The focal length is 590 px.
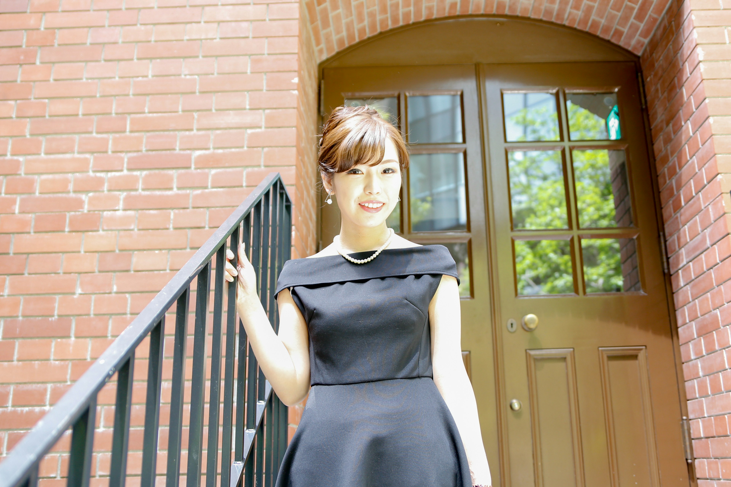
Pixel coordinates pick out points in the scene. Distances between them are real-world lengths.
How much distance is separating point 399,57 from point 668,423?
99.3 inches

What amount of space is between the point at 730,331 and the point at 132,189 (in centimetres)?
281

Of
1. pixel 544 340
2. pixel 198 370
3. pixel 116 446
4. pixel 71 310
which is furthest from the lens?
pixel 544 340

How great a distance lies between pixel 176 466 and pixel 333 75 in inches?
111

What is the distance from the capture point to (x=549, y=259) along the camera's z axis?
1163 cm

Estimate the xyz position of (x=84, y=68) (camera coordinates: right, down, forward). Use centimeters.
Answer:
(-141, -88, 294)

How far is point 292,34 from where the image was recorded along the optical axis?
2.92 m

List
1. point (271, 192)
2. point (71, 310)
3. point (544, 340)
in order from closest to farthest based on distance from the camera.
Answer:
point (271, 192) < point (71, 310) < point (544, 340)

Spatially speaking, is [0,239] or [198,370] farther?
[0,239]

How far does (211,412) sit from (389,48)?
2781mm

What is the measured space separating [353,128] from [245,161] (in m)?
1.35

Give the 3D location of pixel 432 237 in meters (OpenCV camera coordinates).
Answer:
(0.38, -0.03, 3.29)

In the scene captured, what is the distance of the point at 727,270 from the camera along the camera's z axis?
2648 millimetres

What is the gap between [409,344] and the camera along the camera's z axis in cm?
145

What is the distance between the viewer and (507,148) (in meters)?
3.40

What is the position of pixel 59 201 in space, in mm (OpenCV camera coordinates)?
(-1451, -199, 2783)

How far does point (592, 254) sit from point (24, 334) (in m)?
11.0

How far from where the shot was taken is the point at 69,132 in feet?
9.41

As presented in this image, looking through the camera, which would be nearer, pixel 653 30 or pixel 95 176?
pixel 95 176

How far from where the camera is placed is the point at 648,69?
3484 mm

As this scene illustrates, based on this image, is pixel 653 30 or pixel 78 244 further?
pixel 653 30

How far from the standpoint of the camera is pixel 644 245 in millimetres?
3266

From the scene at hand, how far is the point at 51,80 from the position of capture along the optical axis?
293 centimetres
